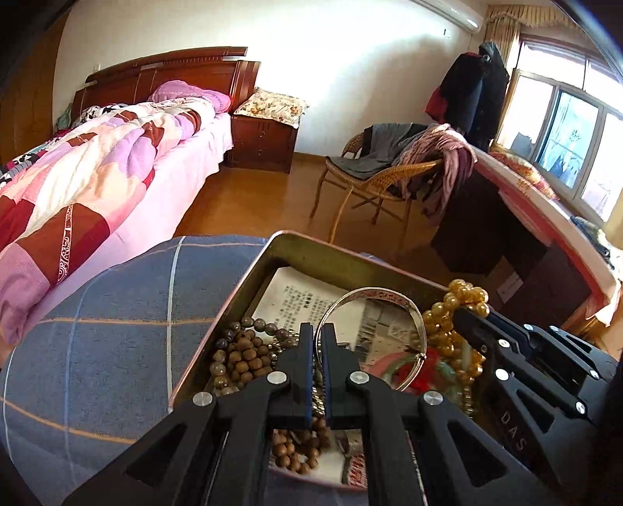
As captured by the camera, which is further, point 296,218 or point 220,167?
point 220,167

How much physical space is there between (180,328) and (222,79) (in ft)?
6.682

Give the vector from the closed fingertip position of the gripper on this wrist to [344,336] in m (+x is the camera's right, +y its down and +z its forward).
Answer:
(0.023, 0.017, 0.047)

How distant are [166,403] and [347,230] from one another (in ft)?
4.480

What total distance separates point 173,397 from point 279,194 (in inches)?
64.11

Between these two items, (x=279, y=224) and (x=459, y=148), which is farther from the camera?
(x=279, y=224)

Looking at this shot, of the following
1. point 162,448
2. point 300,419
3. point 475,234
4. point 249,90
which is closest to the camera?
point 162,448

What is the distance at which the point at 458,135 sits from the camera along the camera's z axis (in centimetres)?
79.0

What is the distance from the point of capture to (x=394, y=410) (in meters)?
0.061

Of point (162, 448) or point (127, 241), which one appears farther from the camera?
point (127, 241)

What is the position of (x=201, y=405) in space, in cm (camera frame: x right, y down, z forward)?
(-3.6, 4.4, 6.1)

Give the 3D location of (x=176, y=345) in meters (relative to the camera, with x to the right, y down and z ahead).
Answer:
(-0.099, 0.055, 0.146)

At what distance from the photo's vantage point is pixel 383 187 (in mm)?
915

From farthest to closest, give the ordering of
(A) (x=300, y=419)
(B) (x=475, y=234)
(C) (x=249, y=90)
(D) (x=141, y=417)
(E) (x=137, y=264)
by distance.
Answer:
1. (C) (x=249, y=90)
2. (B) (x=475, y=234)
3. (E) (x=137, y=264)
4. (D) (x=141, y=417)
5. (A) (x=300, y=419)

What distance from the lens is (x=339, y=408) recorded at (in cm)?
6.9

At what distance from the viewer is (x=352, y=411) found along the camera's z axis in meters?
0.067

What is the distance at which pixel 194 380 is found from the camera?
0.104 m

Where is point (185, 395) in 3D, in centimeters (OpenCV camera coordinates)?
(-6.4, 6.4, 9.6)

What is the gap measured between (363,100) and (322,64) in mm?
527

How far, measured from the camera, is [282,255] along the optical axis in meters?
0.194

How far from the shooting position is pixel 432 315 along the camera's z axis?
15.6 centimetres

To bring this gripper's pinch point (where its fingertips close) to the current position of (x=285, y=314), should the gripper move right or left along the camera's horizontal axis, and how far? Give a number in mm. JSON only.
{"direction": "left", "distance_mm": 21}

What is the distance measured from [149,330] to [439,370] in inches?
8.38

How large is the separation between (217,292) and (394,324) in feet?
0.495

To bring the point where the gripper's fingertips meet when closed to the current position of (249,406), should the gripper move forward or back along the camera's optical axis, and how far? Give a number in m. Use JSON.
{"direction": "back", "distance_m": 0.067}

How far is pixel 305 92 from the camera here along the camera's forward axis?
1.701 metres

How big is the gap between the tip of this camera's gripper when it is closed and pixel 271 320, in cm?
5.2
